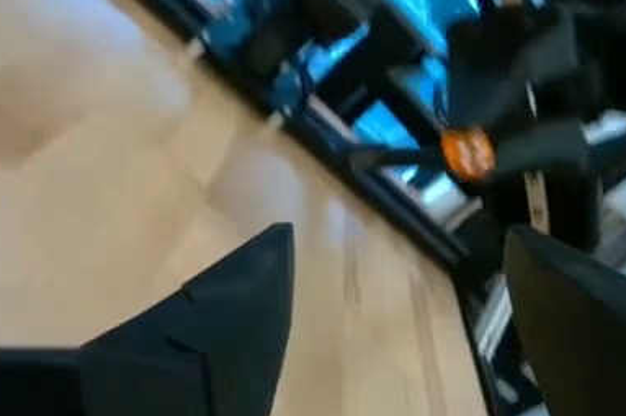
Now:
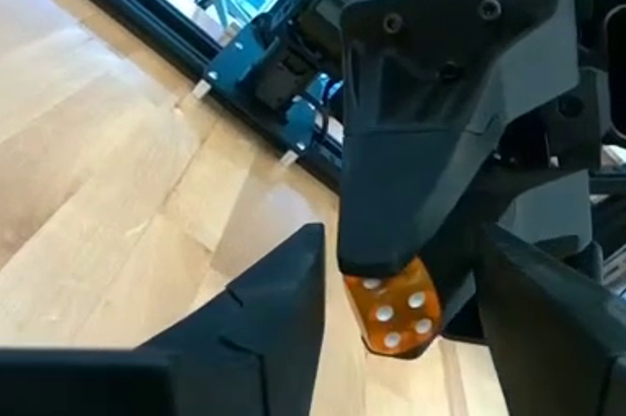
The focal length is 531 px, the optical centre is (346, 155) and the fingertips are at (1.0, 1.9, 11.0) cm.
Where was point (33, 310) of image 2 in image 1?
[44, 209]
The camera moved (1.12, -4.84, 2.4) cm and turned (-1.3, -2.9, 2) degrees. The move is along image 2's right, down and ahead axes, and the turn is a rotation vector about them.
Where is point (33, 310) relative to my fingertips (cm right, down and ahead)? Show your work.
Same point in image 1: (44, 209)
Lens distortion: small
With the camera's turn undone = (44, 209) rotated by (1.3, 2.9, -2) degrees = (81, 205)
Disparity in y = 205 - 310 = -105 px
Pixels from centre = 205 - 155 = 50 px
Depth = (focal length * move down - pixels from centre * move ahead) / disparity = (531 * (-4.84) - 50 * 2.4) / (-105) = (-2570.04 - 120) / (-105) = -2690.04 / (-105) = 25.6 cm
Right of the camera ≈ -15.3 cm
Down from the camera ≈ 7.6 cm
Offset = (right, down, depth) - fingertips = (-15.3, 7.6, 25.6) - (1.0, 1.9, 11.0) = (-16.3, 5.7, 14.6) cm
Would closing now pinch that exact spot? no
